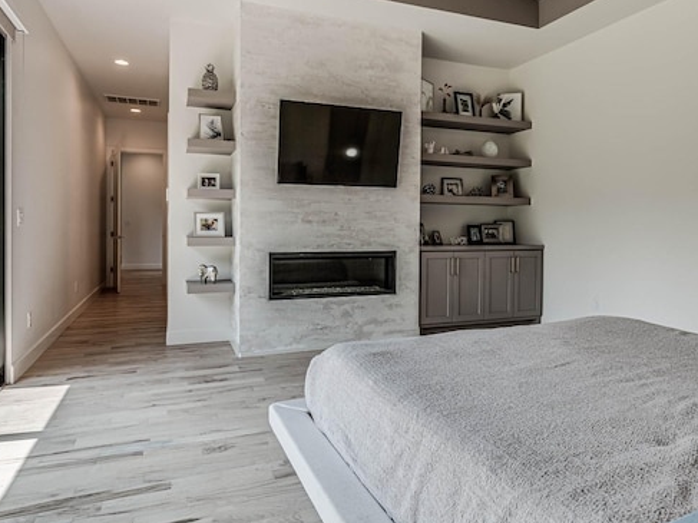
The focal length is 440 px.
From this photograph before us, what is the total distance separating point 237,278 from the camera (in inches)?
140

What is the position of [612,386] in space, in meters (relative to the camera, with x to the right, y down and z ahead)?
(0.77, 0.36, 1.37)

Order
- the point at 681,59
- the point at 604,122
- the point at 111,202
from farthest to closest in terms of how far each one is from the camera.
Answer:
the point at 111,202
the point at 604,122
the point at 681,59

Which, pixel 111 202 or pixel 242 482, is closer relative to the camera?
pixel 242 482

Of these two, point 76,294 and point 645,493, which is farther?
point 76,294

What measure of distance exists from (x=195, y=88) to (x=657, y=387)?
12.3 ft

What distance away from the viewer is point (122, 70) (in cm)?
479

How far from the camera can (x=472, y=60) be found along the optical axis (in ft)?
15.5

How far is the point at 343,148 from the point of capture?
368cm

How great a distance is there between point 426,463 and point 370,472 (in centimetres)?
25

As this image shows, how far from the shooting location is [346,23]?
145 inches

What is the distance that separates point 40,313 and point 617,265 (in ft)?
15.9

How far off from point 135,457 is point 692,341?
2425 mm

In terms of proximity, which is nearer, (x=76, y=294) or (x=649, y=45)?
(x=649, y=45)

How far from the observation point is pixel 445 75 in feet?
15.4

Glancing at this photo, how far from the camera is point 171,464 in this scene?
1939 millimetres

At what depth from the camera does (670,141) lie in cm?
350

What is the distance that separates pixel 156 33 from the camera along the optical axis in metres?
3.81

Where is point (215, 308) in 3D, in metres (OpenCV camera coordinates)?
(-1.22, 0.42, 3.96)

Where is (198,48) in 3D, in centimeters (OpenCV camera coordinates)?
(-133, -188, 368)

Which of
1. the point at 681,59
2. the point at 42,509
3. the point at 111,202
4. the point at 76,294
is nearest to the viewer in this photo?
the point at 42,509

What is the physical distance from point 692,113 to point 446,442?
3.58m

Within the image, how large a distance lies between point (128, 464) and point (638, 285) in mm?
3889
